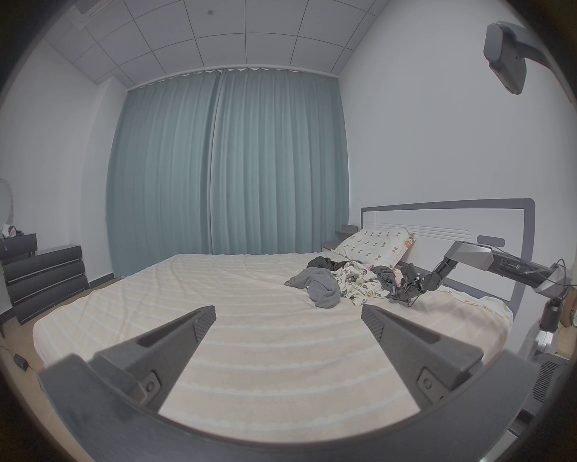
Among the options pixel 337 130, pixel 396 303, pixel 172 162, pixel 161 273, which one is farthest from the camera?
pixel 337 130

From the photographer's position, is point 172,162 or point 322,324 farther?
point 172,162

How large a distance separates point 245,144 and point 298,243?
1.314 meters

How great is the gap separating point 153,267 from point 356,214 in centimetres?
204.5

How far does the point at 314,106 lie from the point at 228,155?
1.309 metres

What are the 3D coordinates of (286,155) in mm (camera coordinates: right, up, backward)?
(-8, 877, -1712)

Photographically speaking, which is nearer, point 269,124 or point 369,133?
point 369,133

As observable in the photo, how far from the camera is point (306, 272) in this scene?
78.9 centimetres

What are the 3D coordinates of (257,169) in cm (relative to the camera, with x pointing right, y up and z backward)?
(-32.9, 68.2, -167.4)

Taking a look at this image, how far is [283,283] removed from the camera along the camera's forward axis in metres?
0.802

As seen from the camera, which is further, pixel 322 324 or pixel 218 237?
pixel 218 237

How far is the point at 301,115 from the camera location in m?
1.696

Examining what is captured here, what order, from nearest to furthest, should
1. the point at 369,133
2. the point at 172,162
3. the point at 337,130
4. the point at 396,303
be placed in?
1. the point at 396,303
2. the point at 369,133
3. the point at 172,162
4. the point at 337,130

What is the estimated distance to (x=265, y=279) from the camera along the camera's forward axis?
0.853 meters

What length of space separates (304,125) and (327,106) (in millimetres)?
515

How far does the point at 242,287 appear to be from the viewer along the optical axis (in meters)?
0.765

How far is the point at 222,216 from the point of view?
5.400ft

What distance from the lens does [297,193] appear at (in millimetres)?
1779

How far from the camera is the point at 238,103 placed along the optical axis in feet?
5.095

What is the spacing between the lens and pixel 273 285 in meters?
0.780

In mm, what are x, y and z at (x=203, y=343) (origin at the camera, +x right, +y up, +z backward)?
(-242, -329, -357)

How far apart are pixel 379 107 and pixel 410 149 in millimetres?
613

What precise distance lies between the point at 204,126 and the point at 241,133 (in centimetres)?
47.9
